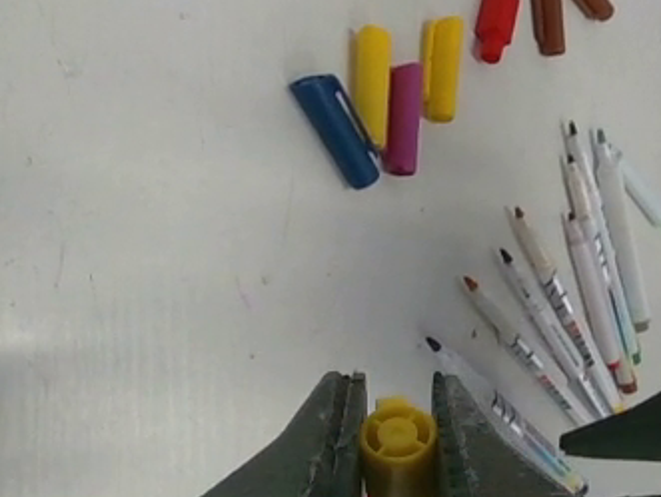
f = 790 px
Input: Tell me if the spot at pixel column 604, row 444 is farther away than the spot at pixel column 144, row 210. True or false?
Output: true
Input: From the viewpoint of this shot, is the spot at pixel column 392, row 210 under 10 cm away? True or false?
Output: false
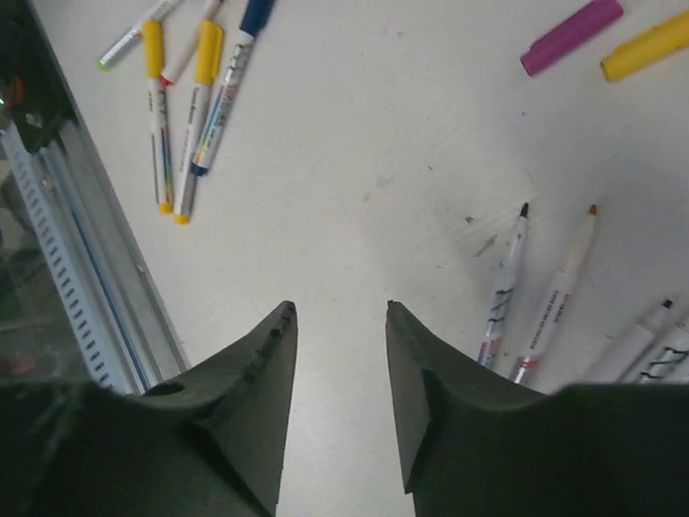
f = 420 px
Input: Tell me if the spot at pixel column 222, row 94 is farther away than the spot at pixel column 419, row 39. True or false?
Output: true
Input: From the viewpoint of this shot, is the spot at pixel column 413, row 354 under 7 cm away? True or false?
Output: false
